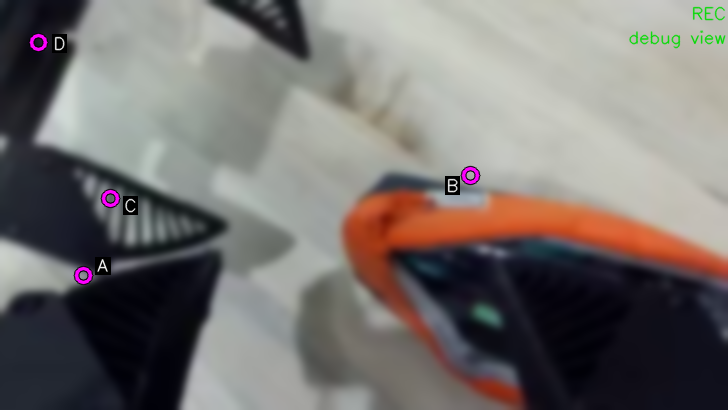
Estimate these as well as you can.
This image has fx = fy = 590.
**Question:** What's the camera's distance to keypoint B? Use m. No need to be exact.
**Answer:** The depth is 0.40 m.

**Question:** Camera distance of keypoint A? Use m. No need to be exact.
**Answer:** About 0.43 m.

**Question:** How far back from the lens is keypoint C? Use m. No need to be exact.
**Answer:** Estimated at 0.26 m.

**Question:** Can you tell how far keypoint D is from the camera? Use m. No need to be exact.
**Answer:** Approximately 0.23 m.

